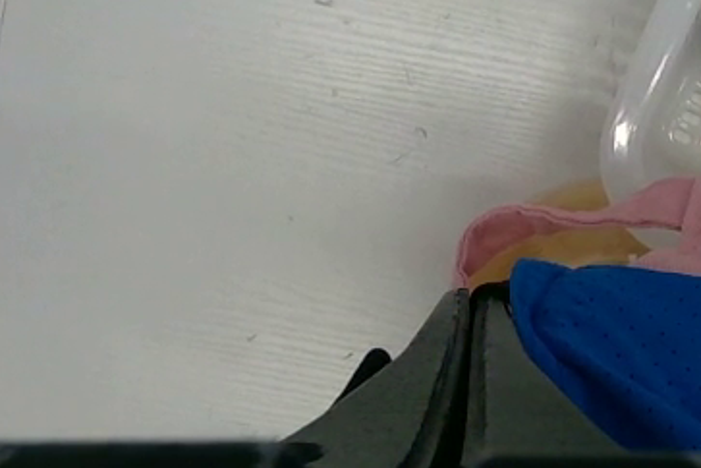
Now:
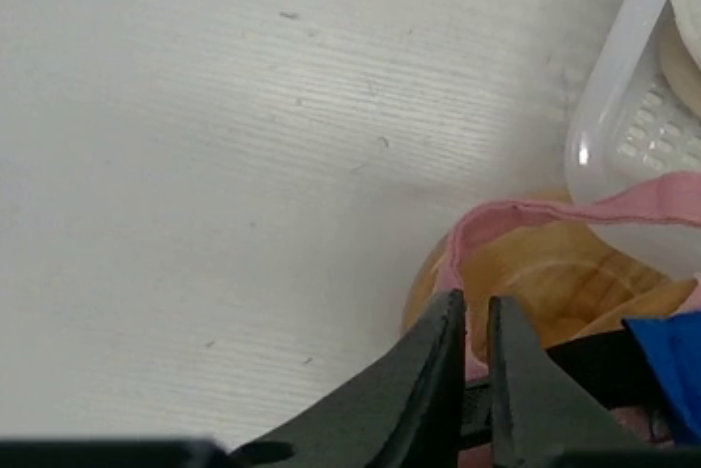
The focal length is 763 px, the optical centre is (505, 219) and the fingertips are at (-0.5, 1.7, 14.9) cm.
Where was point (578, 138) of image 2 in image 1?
[615, 128]
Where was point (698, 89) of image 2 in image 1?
out of view
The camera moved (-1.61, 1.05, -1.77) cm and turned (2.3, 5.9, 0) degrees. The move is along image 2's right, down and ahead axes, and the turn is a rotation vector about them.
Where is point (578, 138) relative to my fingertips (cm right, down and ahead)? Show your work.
In image 1: (615, 128)
Lens distortion: small
Without the rotation = (615, 128) rotated by (-2.3, -5.9, 0) degrees = (535, 160)
Shift in x = 535 − 578 = -43 px
Pixels from centre = 535 − 505 = 30 px
Depth = (focal length × move right − pixels from centre × move ahead) ÷ shift = (763 × (-1.61) − 30 × (-1.77)) ÷ (-43) = (-1228.43 − (-53.1)) ÷ (-43) = -1175.33 ÷ (-43) = 27.3 cm
Right of the camera = (x − centre x) × depth ÷ focal length = (578 − 505) × 27.3 ÷ 763 = 2.6 cm
Down from the camera = (y − centre y) × depth ÷ focal length = (138 − 219) × 27.3 ÷ 763 = -2.9 cm
From the fingertips = (right, down, depth) − fingertips = (2.6, -2.9, 27.3) − (-0.5, 1.7, 14.9) = (3.1, -4.6, 12.4) cm
Between the fingers? no
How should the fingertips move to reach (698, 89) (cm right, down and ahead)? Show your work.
In image 1: out of view, so can't triangulate
Depth by eye ≈ 36.0 cm
Right of the camera = (x − centre x) × depth ÷ focal length = (698 − 505) × 36.0 ÷ 763 = 9.1 cm
Down from the camera = (y − centre y) × depth ÷ focal length = (89 − 219) × 36.0 ÷ 763 = -6.1 cm
From the fingertips = (right, down, depth) − fingertips = (9.1, -6.1, 36.0) − (-0.5, 1.7, 14.9) = (9.6, -7.8, 21.1) cm
Between the fingers? no
